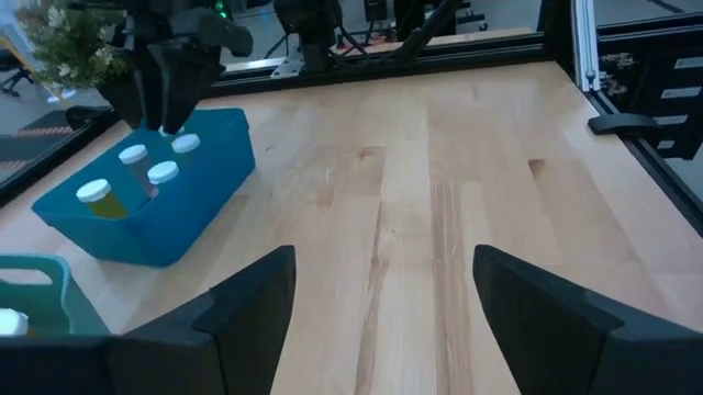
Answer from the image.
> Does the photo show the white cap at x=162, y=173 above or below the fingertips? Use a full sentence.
The white cap at x=162, y=173 appears above the fingertips in the photo.
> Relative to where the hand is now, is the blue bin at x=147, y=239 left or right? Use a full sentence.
With respect to the fingers, the blue bin at x=147, y=239 is located on the left.
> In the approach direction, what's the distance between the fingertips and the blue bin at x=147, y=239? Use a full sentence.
Moving straight along its axis, the tool tip reaches the level of the blue bin at x=147, y=239 after 16.2cm.
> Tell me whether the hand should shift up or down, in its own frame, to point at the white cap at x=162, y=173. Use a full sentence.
For pointing at the white cap at x=162, y=173, the required vertical shift in gripper coordinates is down.
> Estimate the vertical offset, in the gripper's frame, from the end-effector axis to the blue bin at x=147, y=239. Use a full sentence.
The gripper's vertical error to the blue bin at x=147, y=239, expressed in its own frame, is 7.2cm down.
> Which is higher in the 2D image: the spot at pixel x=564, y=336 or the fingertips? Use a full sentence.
The fingertips are higher in the 2D image.
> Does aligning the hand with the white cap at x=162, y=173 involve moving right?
no
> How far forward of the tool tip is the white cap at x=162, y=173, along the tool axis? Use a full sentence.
Along the gripper's pointing direction, the white cap at x=162, y=173 lies ahead of the fingertips by 20.9cm.
